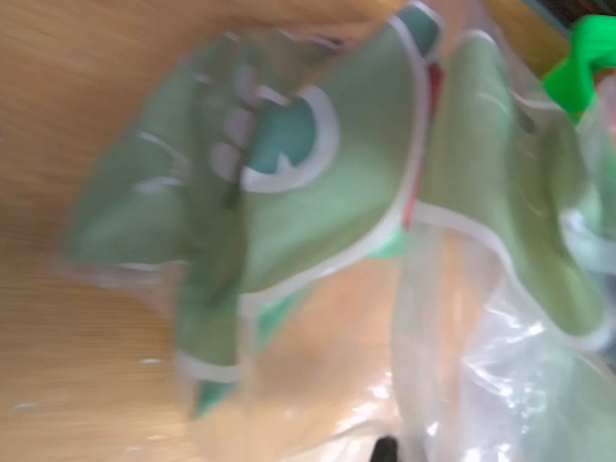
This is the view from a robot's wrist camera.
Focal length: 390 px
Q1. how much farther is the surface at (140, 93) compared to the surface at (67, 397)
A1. 4 cm.

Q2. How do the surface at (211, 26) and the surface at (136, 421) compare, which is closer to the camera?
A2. The surface at (136, 421).

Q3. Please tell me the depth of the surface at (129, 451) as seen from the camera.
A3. 18 cm.

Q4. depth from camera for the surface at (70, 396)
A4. 18 cm.

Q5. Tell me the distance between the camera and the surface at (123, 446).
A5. 18 cm.

